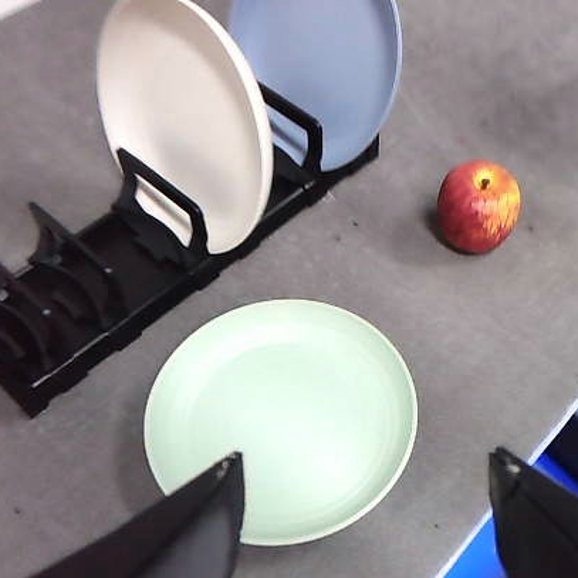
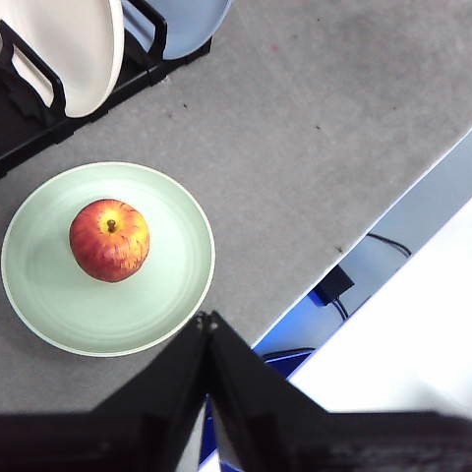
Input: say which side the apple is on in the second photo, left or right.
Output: left
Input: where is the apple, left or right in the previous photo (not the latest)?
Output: right
